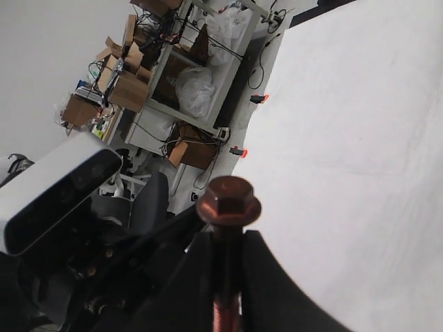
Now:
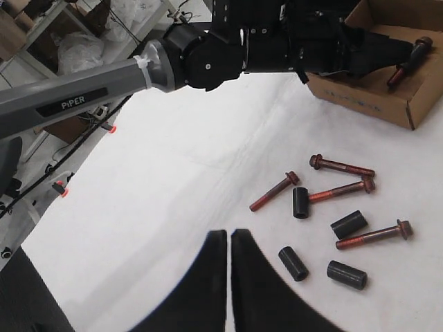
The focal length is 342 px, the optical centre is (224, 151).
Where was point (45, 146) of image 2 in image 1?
[185, 176]
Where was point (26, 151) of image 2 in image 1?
[172, 184]
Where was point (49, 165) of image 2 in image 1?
[193, 193]
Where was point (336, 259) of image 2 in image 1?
out of view
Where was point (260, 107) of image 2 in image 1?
[425, 82]
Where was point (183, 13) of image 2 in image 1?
[276, 13]
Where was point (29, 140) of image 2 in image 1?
[172, 173]
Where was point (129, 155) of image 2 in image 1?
[270, 177]
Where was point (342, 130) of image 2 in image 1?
out of view
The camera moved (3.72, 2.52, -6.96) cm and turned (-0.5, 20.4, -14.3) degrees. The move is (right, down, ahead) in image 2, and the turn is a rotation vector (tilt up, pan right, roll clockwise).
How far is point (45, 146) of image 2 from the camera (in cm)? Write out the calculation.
Match in image 1: (185, 176)
Lens distortion: small
With the camera's turn undone = (185, 176) rotated by (0.5, -20.4, 14.3) degrees = (46, 148)
Parallax in y = 148 - 146 = 2 px, too small to triangulate
Depth ≈ 278.8 cm
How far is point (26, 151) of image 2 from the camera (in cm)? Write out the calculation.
Match in image 1: (172, 184)
Lens distortion: small
With the camera's turn undone = (172, 184) rotated by (0.5, -20.4, 14.3) degrees = (28, 153)
Parallax in x = 28 - 26 = 2 px, too small to triangulate
Depth ≈ 281.1 cm
